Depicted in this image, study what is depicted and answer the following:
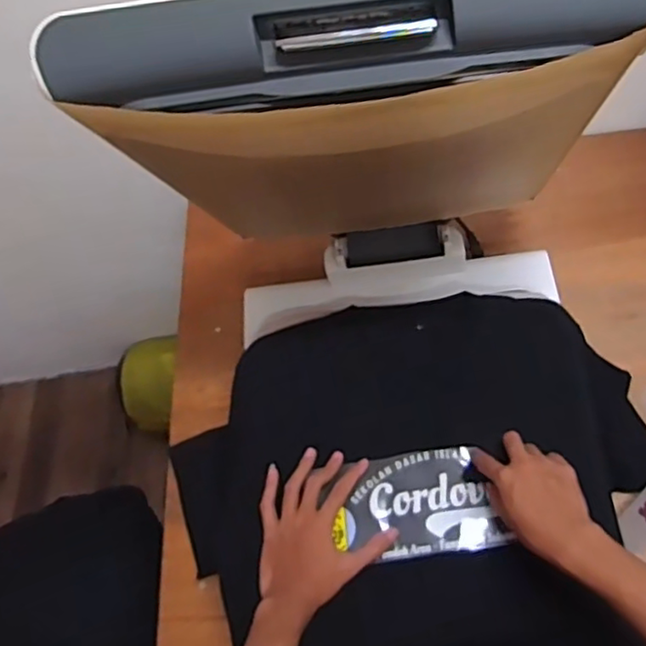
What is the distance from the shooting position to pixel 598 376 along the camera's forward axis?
2.535 ft

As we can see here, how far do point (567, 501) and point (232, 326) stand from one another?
0.554 meters

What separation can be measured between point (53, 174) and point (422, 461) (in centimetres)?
144.3

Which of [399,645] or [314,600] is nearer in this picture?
[314,600]

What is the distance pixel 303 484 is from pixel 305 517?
0.117ft

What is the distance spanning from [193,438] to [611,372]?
1.832ft

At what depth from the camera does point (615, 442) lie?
2.396ft

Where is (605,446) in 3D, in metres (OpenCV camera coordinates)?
(0.347, 0.152, 0.723)

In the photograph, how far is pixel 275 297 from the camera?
870 mm

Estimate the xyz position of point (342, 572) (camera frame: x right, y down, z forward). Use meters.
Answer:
(0.024, 0.255, 0.658)

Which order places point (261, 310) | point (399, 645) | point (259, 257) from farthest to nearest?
1. point (259, 257)
2. point (261, 310)
3. point (399, 645)

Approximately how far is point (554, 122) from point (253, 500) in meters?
0.519

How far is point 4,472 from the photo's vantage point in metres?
1.777

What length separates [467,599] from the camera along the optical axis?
72.4 centimetres

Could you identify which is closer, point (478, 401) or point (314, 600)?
point (314, 600)

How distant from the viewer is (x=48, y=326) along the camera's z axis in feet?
6.125

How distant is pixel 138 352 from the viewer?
1.614 m

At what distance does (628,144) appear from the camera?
3.213 ft

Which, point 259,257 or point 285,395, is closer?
point 285,395

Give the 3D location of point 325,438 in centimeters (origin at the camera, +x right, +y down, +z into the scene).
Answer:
(0.7, 13.2, 74.1)

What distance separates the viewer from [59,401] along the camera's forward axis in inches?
71.07

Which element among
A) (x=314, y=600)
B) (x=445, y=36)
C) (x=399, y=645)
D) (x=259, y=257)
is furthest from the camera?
(x=259, y=257)

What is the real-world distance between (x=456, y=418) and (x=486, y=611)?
0.223 metres
